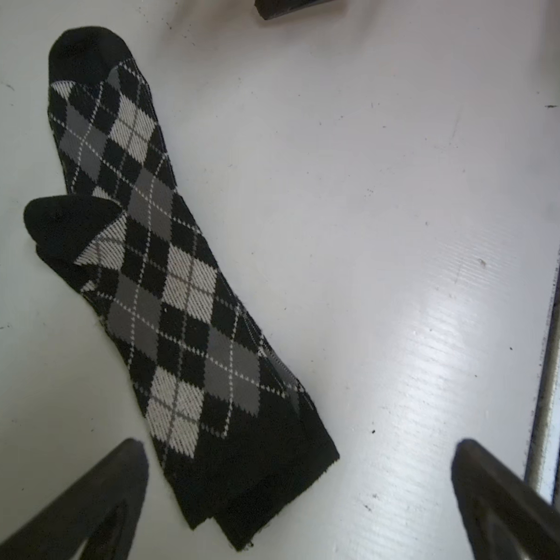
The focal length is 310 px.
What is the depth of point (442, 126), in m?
0.24
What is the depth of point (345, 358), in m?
0.19
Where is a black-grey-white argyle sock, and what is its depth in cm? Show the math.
Location: (241, 438)
Endpoints: (49, 86), (273, 516)
Size in pixels = sqrt((273 - 49)^2 + (516 - 86)^2) = 485 px
Real size: about 29.7 cm
Depth = focal length * real size / size in pixels = 310 * 29.7 / 485 = 19.0 cm
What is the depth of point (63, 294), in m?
0.20
